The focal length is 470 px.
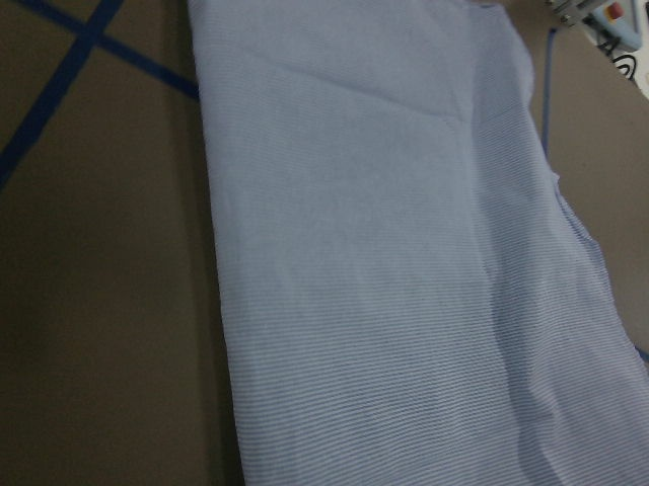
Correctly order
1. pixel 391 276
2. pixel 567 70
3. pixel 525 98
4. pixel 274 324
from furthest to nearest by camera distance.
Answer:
1. pixel 567 70
2. pixel 525 98
3. pixel 391 276
4. pixel 274 324

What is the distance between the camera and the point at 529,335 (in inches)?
13.80

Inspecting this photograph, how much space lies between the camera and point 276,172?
0.29 metres

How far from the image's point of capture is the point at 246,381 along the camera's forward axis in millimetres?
247

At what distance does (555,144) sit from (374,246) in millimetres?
313

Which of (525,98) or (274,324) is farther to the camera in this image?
(525,98)

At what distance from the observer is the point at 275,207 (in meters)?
0.28

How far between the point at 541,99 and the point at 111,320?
0.48 m

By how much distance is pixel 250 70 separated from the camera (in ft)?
0.97

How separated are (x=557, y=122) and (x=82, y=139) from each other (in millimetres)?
477

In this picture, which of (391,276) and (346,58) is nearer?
(391,276)

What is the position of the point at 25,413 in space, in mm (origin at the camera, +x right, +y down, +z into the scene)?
(-131, 73, 205)

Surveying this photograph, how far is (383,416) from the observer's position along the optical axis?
27.2 cm

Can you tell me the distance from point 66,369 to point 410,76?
31.3 cm

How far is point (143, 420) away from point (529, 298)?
28.1 centimetres

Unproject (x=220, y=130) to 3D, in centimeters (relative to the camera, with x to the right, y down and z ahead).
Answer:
(-6.1, -6.8, 27.8)

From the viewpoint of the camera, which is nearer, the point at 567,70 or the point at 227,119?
the point at 227,119

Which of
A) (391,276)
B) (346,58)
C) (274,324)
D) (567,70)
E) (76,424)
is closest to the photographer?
(76,424)

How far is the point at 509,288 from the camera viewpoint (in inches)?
14.20

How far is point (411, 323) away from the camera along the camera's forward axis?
30.1 cm

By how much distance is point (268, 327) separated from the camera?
0.841 ft

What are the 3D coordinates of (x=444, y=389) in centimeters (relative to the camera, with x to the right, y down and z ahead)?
(7.6, 9.2, 30.0)

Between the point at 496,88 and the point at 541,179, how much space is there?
9.5 centimetres
